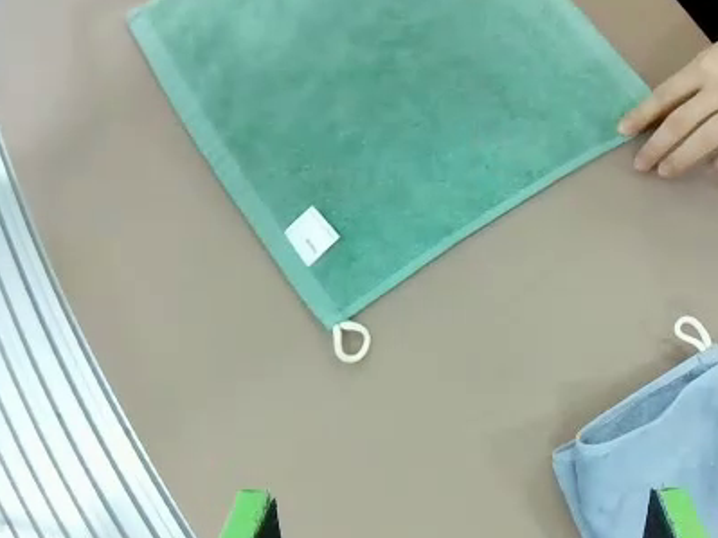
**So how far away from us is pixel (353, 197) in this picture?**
49.7 cm

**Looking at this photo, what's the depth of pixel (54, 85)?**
54.0 cm

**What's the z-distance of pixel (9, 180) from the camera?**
67.4 cm

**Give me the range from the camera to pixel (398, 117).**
51.2 cm

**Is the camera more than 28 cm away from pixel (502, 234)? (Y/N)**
Y

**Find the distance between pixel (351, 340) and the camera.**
47.2 cm

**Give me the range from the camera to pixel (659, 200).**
48.7 cm

